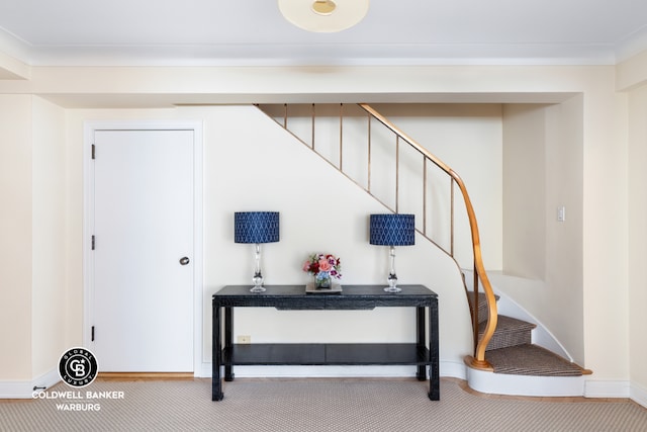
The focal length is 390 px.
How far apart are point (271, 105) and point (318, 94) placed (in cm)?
99

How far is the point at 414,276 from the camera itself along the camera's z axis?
10.3 ft

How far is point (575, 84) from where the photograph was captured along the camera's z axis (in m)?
2.83

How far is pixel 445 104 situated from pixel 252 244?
7.81 feet

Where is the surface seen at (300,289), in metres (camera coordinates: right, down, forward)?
(-0.17, 0.56, 2.92)

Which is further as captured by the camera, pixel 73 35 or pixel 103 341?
pixel 103 341

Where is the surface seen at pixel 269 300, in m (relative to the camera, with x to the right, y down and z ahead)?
(-0.38, 0.60, 2.73)

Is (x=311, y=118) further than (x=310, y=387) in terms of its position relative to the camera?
Yes

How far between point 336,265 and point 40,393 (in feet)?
7.78

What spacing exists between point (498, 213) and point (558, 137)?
1.03m

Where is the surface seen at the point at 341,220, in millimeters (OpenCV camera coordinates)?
(143, 33, 3131)

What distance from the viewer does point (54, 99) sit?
9.67 feet

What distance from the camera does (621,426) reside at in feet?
8.04

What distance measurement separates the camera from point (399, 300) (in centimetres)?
273

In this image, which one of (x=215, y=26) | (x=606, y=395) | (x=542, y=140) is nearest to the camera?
(x=215, y=26)

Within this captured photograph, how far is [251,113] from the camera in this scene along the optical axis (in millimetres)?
3127

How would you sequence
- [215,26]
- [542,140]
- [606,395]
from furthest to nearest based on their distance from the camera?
[542,140] → [606,395] → [215,26]

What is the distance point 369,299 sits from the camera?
8.97 feet

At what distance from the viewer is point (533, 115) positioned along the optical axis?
343 centimetres

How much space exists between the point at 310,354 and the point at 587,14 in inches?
111

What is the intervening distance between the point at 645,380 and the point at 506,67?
2412mm

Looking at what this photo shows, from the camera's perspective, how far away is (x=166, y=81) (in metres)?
2.84

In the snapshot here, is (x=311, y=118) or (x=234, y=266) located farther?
(x=311, y=118)
